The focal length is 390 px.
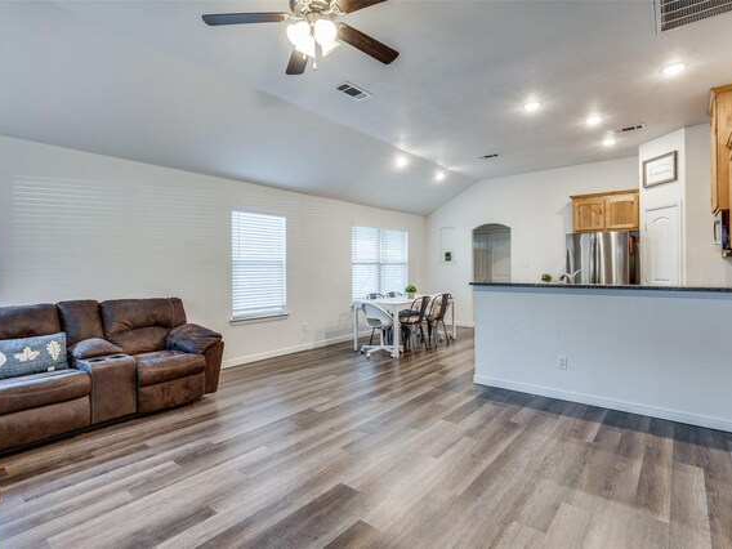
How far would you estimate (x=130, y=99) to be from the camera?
3555 mm

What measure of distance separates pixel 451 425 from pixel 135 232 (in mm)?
3940

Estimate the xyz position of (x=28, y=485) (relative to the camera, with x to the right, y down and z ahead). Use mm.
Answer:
(-2090, 1306, 2365)

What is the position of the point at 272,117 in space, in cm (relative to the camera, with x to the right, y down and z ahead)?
(-106, -176, 435)

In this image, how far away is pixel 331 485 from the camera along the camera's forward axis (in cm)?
234

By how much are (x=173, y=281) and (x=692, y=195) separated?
642cm

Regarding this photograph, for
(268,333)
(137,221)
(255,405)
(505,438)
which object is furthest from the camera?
(268,333)

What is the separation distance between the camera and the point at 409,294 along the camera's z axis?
23.9 ft

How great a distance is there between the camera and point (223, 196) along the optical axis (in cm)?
524

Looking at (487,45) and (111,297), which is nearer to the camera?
(487,45)

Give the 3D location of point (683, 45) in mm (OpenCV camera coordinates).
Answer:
(2515, -1812, 3112)

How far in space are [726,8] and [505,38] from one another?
138 cm

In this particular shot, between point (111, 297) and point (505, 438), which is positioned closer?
point (505, 438)

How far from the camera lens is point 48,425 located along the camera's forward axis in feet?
9.48

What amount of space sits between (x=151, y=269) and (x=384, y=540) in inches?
156

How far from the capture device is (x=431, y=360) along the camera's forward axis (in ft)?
18.0

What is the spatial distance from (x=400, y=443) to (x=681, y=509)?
1637mm

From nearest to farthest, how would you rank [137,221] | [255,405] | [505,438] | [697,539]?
[697,539] < [505,438] < [255,405] < [137,221]

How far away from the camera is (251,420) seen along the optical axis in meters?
3.34

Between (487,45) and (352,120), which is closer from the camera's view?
(487,45)

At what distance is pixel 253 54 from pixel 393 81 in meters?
1.29

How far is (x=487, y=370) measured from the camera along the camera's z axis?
4.31 meters

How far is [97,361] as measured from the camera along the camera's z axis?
10.9 feet
